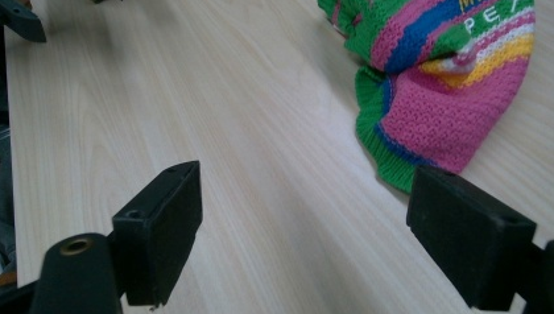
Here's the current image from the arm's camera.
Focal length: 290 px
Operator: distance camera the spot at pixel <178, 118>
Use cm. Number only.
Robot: 23.3
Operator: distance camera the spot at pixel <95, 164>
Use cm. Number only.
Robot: 22.3
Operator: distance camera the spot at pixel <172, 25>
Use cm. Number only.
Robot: 29.6
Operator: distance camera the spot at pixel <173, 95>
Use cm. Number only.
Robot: 24.7
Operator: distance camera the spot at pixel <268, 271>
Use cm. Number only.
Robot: 16.7
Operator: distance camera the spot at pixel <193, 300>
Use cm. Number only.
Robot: 16.6
